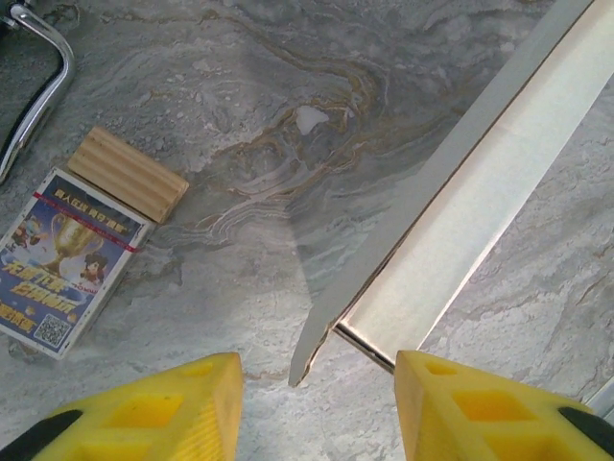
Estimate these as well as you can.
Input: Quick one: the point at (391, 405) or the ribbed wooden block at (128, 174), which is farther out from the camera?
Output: The point at (391, 405)
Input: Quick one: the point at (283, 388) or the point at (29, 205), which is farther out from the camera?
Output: The point at (283, 388)
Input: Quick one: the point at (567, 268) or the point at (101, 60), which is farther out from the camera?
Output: The point at (567, 268)
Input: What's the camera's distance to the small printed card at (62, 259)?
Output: ~20 centimetres
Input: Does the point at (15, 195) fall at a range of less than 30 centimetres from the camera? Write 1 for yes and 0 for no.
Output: 1
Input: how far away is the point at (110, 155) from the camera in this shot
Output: ~21 centimetres
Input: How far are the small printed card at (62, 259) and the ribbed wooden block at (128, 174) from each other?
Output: ~6 centimetres
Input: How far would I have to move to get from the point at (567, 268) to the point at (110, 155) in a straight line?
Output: ~33 centimetres
